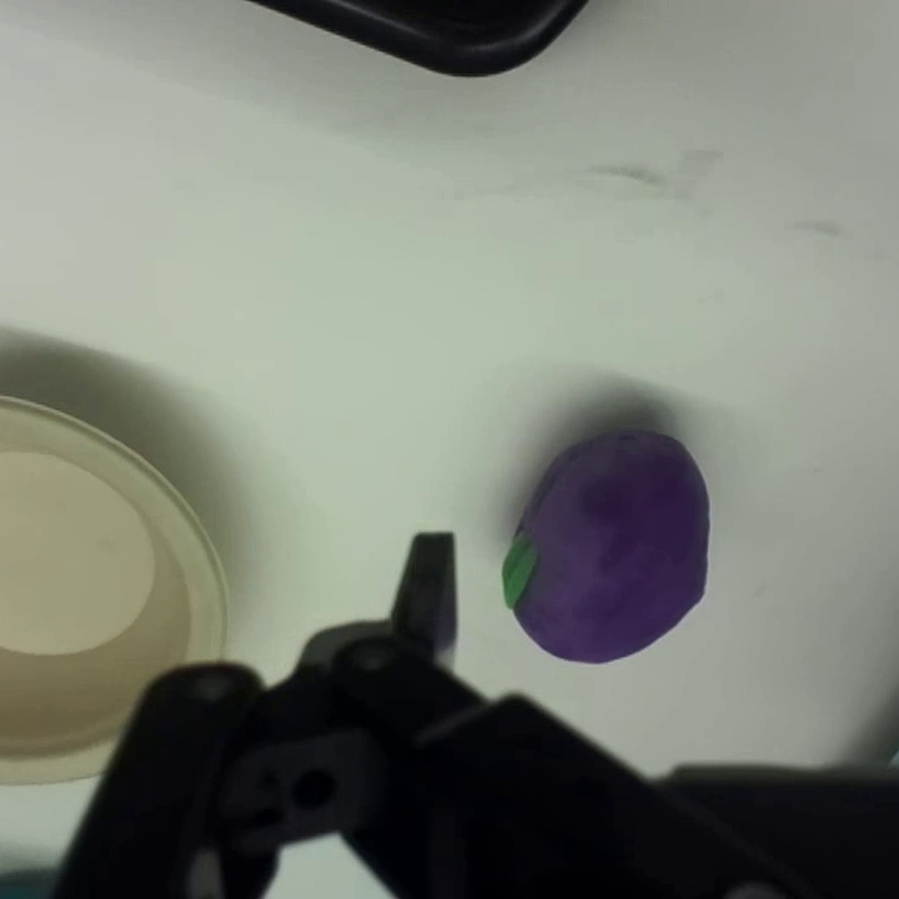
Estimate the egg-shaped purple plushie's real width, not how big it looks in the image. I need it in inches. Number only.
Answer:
2.6
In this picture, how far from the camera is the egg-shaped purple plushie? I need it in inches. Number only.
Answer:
11.7
